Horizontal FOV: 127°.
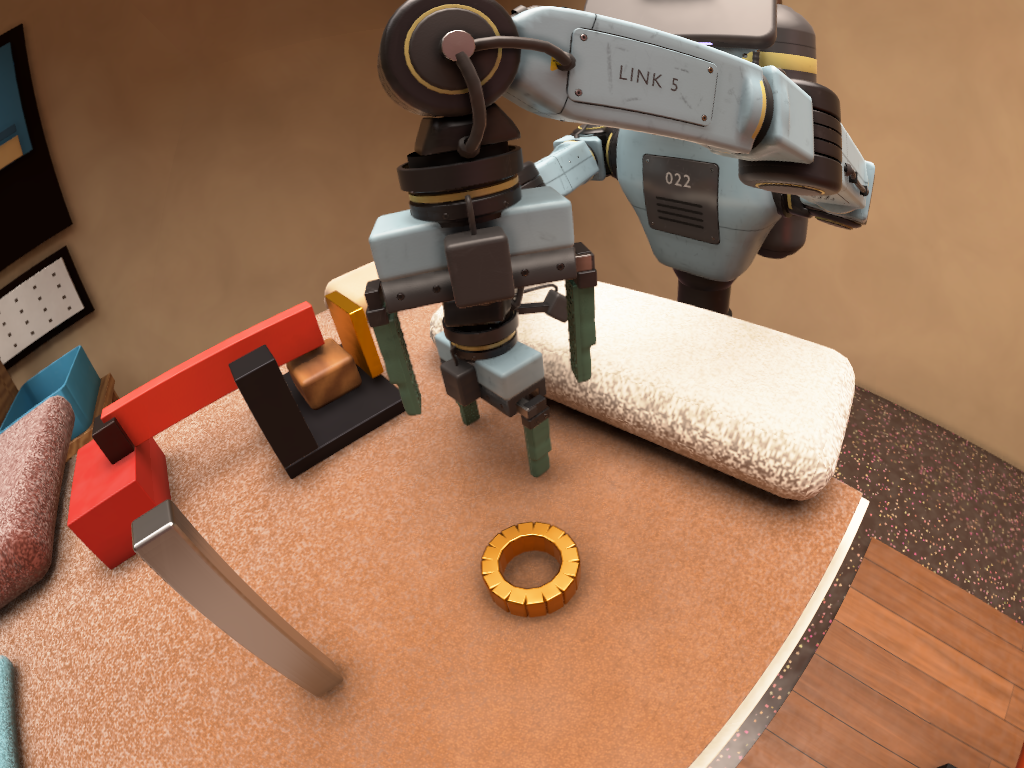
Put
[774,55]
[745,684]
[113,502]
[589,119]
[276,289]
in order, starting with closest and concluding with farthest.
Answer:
[589,119]
[745,684]
[113,502]
[774,55]
[276,289]

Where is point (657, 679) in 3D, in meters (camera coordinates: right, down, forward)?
(0.108, 0.219, 0.284)

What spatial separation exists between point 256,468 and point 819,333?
2016 millimetres

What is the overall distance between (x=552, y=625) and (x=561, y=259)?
27.6 centimetres

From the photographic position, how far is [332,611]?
36.3cm

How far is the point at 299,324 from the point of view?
0.557m

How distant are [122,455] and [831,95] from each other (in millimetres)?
825

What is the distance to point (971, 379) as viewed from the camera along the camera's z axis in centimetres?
114.5

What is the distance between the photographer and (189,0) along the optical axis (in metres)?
1.220

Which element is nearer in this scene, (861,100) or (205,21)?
(861,100)

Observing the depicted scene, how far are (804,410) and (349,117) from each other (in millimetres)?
2458

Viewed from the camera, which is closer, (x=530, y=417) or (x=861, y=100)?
(x=530, y=417)

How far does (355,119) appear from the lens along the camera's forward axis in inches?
81.41

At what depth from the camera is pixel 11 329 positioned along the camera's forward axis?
1.218 metres

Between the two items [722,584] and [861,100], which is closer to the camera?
[722,584]

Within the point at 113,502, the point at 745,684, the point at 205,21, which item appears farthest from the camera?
the point at 205,21

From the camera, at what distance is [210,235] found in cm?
183.6

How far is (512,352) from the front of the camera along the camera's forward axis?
41.5 centimetres

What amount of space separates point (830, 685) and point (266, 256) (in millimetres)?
2784

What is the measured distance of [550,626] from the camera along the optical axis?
33.5 cm

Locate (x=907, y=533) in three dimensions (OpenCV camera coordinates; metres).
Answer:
(1.252, 0.473, 1.037)

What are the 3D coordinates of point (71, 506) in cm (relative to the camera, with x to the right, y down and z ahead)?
(-53.7, 14.9, 36.9)

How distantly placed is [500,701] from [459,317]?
310 millimetres
